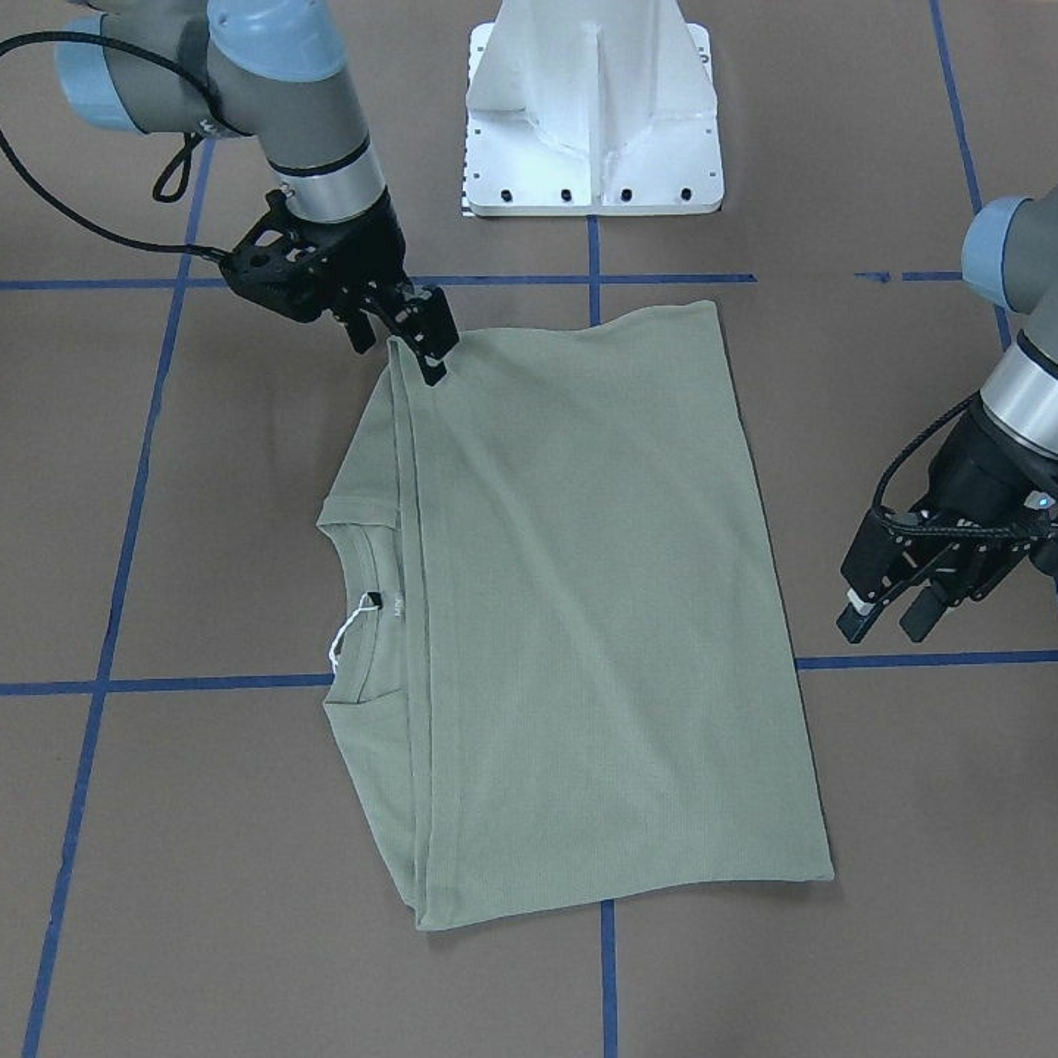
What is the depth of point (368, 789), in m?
0.78
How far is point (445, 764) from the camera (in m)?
0.79
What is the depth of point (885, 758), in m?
0.81
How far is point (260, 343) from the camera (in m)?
0.96
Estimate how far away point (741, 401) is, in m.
0.95
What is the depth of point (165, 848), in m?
0.76
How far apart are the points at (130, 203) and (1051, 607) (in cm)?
96.4
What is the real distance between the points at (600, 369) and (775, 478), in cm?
18.7
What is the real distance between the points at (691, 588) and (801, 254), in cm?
38.5
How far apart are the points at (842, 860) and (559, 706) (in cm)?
25.0
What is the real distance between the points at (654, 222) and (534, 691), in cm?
49.8
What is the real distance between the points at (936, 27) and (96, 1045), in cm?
126.4
